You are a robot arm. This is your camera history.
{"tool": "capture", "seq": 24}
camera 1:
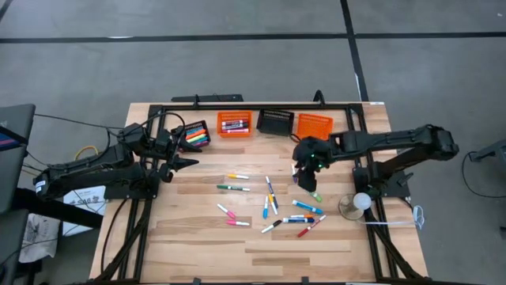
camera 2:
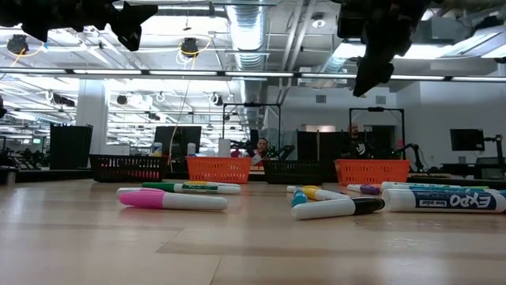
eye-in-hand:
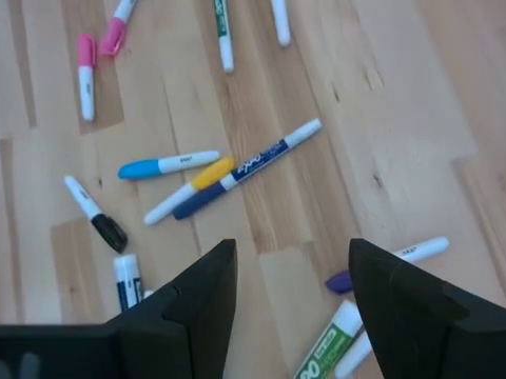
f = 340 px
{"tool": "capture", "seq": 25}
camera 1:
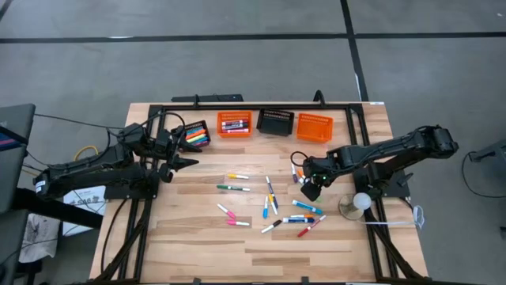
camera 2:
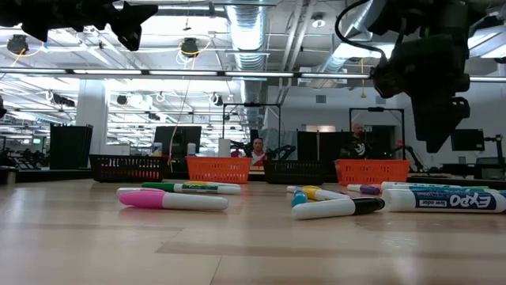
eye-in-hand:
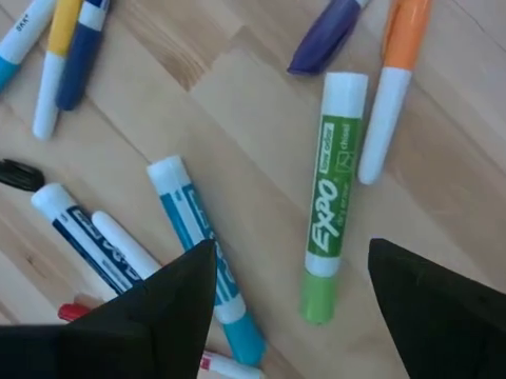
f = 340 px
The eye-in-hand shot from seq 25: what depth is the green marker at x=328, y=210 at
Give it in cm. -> The green marker at x=328, y=210 sits about 15 cm away.
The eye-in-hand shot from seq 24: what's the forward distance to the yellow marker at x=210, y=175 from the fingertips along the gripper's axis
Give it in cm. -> Looks like 16 cm.
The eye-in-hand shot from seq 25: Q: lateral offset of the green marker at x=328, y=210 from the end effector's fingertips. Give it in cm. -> Should be 2 cm to the right.
